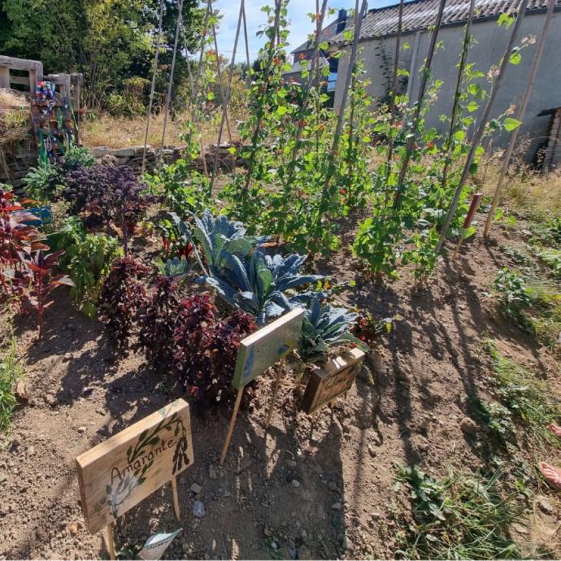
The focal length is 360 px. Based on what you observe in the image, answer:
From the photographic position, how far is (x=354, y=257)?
3598mm

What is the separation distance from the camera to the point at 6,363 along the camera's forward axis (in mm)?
1789

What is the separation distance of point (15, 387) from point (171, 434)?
1094mm

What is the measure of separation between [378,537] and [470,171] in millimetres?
2596

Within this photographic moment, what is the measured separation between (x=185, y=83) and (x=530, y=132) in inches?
415

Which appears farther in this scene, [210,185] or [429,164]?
[429,164]

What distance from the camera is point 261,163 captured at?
339 cm

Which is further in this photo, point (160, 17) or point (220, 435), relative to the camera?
point (160, 17)

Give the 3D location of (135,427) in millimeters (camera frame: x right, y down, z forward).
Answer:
(-468, 473, 1164)

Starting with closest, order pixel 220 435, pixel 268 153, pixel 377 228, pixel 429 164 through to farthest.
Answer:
pixel 220 435 < pixel 377 228 < pixel 268 153 < pixel 429 164

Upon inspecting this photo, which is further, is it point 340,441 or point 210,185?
point 210,185

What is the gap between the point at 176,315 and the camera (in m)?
1.80

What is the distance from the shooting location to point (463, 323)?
2928mm

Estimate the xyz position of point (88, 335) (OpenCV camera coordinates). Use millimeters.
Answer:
(-1192, 340, 2238)

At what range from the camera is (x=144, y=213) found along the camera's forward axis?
352cm

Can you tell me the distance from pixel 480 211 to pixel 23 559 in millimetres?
5733

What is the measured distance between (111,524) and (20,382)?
960 millimetres

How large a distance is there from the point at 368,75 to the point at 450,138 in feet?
39.2

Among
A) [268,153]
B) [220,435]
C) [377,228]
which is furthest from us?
[268,153]

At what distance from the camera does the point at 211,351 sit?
1614mm

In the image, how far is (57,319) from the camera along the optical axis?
2334 millimetres

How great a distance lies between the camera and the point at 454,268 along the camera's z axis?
12.0 feet

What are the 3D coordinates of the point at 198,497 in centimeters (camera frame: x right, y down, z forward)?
(-35, 93, 155)
